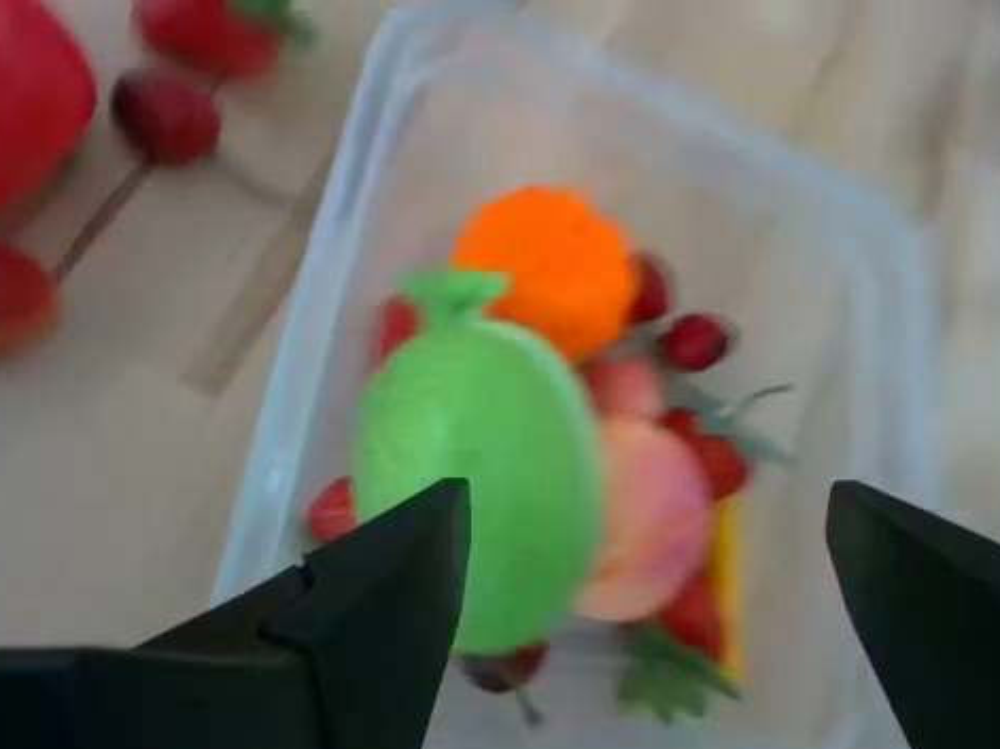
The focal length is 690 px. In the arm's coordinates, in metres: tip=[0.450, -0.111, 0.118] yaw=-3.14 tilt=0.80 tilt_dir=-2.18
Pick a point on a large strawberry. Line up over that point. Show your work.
Large strawberry: pixel (223, 35)
Where the gripper would land: (543, 526)
Gap right in the image: about -0.074 m
Gap up in the image: about 0.122 m
Image right, in the arm's axes = (cos(yaw), sin(yaw)) = (cos(-3.14), sin(-3.14)) = (-1.000, -0.002)
Image up, in the arm's axes = (-sin(yaw), cos(yaw)) = (0.002, -1.000)
Move = gap right * image right + gap up * image up = -0.074 * (-1.000, -0.002) + 0.122 * (0.002, -1.000) = (0.074, -0.122) m
Goal = tip + move = (0.450, -0.111) + (0.074, -0.122) = (0.524, -0.233) m
Length of the move = sqrt(0.074^2 + (-0.122)^2) = 0.143 m
Lined up before the move (within 0.02 m)? 0.143 >= 0.02, so no
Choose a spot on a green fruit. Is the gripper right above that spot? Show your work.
Green fruit: pixel (472, 406)
Where the gripper would land: (543, 526)
Gap right in the image: about -0.016 m
Gap up in the image: about 0.024 m
Image right, in the arm's axes = (cos(yaw), sin(yaw)) = (cos(-3.14), sin(-3.14)) = (-1.000, -0.002)
Image up, in the arm's axes = (-sin(yaw), cos(yaw)) = (0.002, -1.000)
Move = gap right * image right + gap up * image up = -0.016 * (-1.000, -0.002) + 0.024 * (0.002, -1.000) = (0.016, -0.024) m
Goal = tip + move = (0.450, -0.111) + (0.016, -0.024) = (0.466, -0.135) m
Length of the move = sqrt(0.016^2 + (-0.024)^2) = 0.029 m
Lined up (within 0.02 m)? 0.029 >= 0.02, so no
